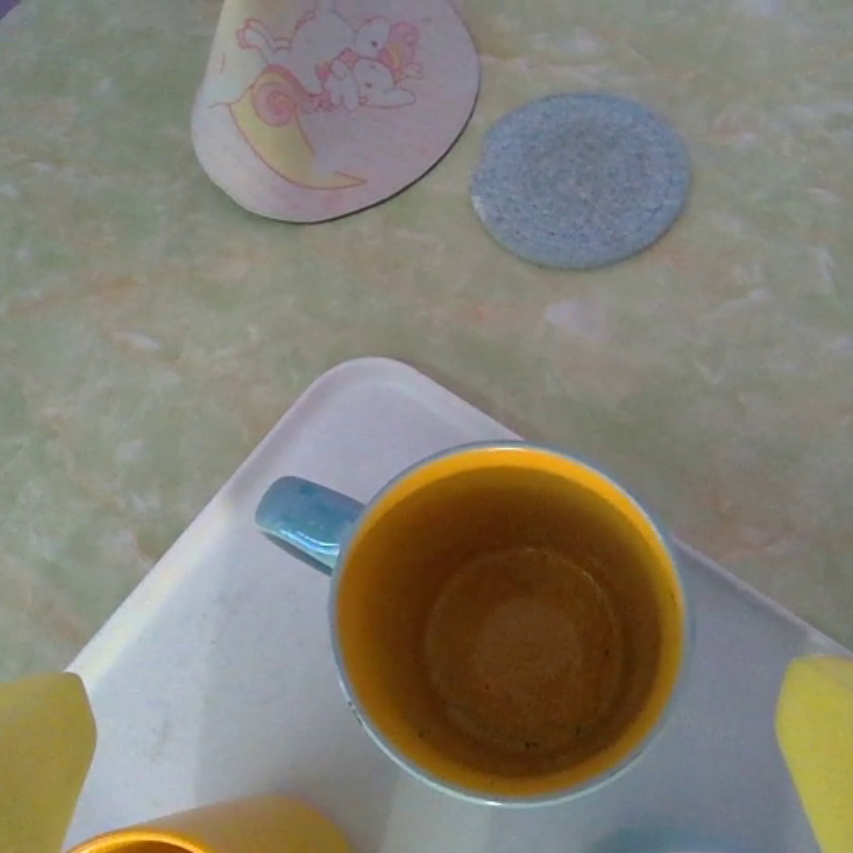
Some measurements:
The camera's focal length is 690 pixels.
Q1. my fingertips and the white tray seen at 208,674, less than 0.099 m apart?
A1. No

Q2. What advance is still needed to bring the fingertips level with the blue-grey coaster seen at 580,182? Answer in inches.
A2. ~11.5 in

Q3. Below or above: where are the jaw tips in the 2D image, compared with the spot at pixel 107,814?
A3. Above

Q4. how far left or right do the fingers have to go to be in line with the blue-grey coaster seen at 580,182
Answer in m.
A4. 0.077 m to the right

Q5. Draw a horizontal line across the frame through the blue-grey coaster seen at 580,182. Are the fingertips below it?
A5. Yes

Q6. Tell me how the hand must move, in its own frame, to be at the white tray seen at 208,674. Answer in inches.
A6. 3.5 in to the left, 5.5 in down and 5.7 in forward

